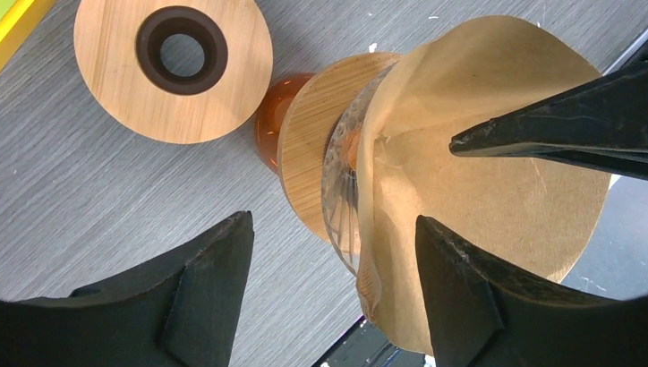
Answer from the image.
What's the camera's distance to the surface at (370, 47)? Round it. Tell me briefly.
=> 0.32m or so.
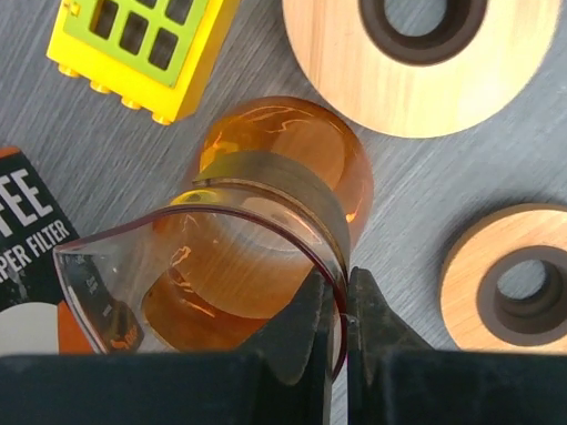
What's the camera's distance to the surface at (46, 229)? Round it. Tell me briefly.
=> 0.28m or so.
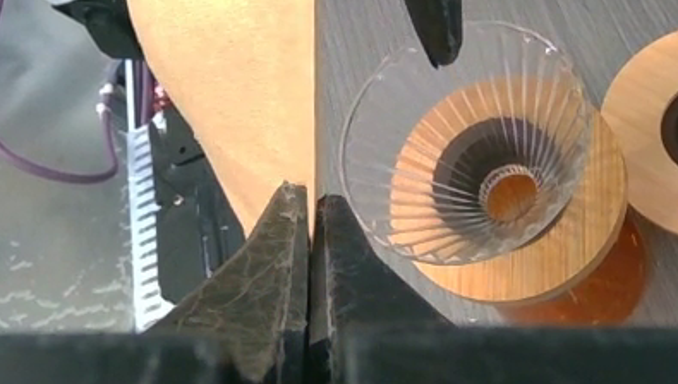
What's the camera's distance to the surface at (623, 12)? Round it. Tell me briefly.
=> 0.46m or so.
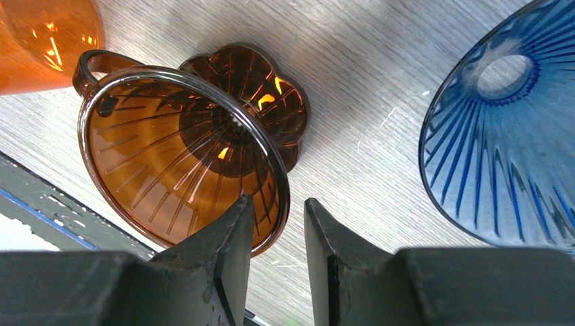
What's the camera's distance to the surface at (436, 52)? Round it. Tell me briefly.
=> 0.15m or so.
